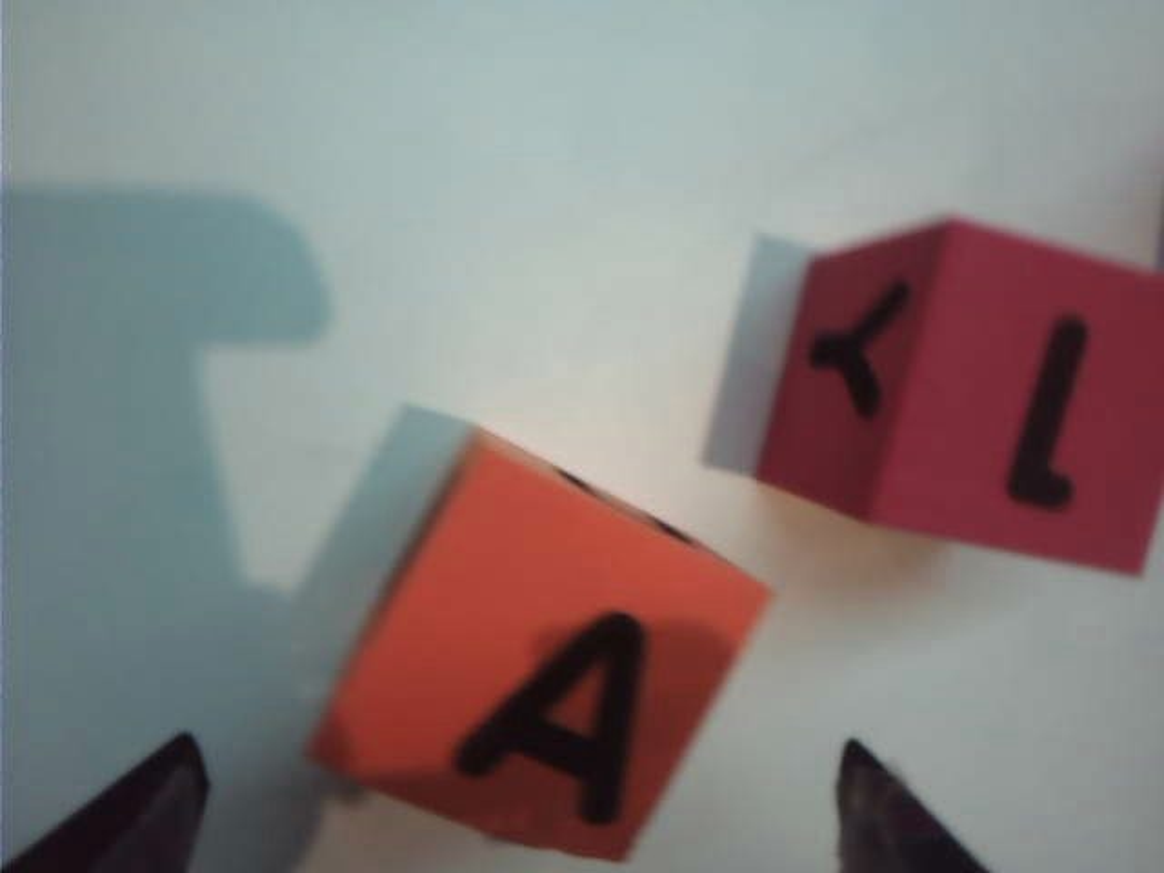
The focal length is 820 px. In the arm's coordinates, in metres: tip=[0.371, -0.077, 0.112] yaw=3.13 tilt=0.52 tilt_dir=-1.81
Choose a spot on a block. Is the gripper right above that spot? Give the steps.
Block: at (972, 390)
Where the gripper would land: (509, 693)
Error right in the picture ≈ 0.071 m
Error up in the picture ≈ 0.048 m
Picture right, in the arm's axes = (cos(yaw), sin(yaw)) = (cos(3.13), sin(3.13)) = (-1.000, 0.012)
Picture up, in the arm's axes = (-sin(yaw), cos(yaw)) = (-0.012, -1.000)
Move = error right × picture right + error up × picture up = 0.071 × (-1.000, 0.012) + 0.048 × (-0.012, -1.000) = (-0.072, -0.047) m
New position = tip + move = (0.371, -0.077) + (-0.072, -0.047) = (0.299, -0.124) m
Length of the move = √((-0.072)² + (-0.047)²) = 0.086 m
Lined up (within 0.02 m)? 0.086 ≥ 0.02, so no
